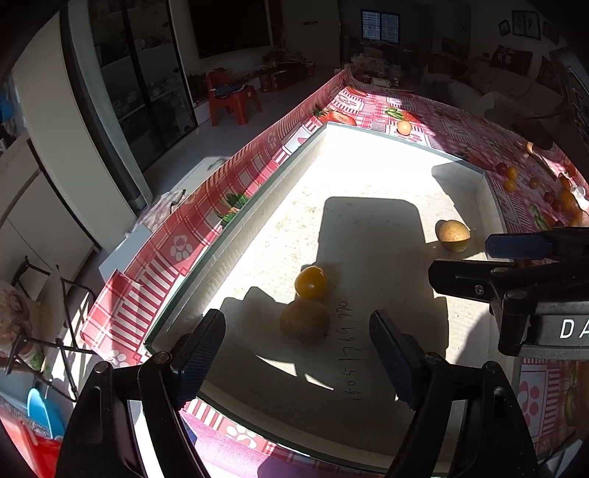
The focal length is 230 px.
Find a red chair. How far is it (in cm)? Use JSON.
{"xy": [236, 99], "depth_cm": 155.9}
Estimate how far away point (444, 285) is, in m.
0.10
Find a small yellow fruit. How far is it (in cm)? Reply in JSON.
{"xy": [311, 282], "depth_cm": 13.0}
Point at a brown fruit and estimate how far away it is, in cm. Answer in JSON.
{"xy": [304, 321], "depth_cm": 11.2}
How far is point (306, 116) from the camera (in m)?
0.28
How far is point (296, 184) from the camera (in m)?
0.22
